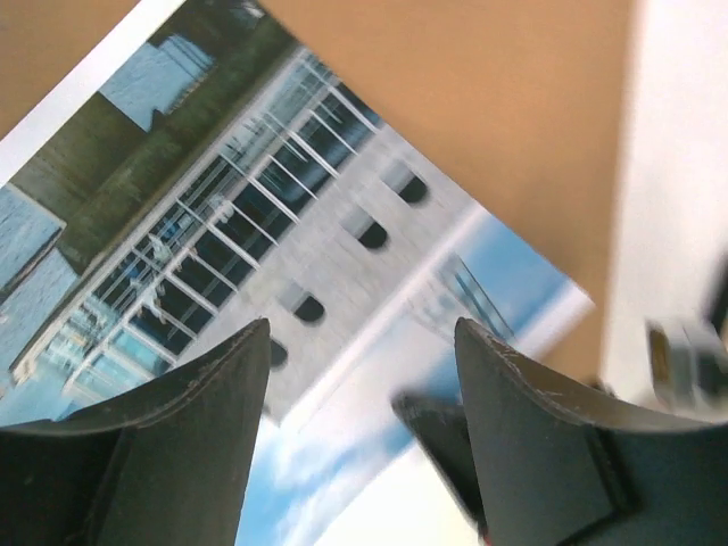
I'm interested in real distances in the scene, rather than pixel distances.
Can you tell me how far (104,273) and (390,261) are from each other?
0.15 metres

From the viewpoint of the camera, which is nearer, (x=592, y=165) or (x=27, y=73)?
(x=27, y=73)

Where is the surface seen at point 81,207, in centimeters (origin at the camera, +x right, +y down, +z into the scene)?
(-13.9, -2.9, 22.1)

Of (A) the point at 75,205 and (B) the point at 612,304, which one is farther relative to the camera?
(B) the point at 612,304

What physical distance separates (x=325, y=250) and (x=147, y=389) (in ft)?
0.56

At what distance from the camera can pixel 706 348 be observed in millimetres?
232

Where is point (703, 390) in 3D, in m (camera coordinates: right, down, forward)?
(0.179, 0.065, 0.230)

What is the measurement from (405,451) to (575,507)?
0.769 feet

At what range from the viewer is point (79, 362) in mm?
227

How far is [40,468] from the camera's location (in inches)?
1.92

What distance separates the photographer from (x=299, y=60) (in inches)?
9.60

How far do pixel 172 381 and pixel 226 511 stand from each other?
1.42 inches

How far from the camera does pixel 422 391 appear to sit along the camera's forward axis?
0.903 ft

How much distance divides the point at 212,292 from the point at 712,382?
0.872 ft

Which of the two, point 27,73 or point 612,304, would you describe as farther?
point 612,304

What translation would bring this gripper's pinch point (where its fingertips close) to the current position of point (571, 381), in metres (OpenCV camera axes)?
(0.046, 0.006, -0.057)

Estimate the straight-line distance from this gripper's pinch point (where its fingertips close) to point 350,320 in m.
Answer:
0.11

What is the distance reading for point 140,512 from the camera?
6.6 cm

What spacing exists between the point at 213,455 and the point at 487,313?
0.723 feet

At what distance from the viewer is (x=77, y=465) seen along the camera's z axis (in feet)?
0.17

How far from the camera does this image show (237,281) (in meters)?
0.24

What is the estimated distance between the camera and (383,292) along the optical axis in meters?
0.27

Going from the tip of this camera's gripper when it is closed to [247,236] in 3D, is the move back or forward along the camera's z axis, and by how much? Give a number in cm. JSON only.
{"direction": "forward", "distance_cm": 9.3}

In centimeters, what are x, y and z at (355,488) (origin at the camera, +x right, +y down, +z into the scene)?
(-0.5, 14.0, 27.9)

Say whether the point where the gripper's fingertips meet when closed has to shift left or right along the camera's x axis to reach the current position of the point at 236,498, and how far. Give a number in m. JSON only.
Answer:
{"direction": "left", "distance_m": 0.030}
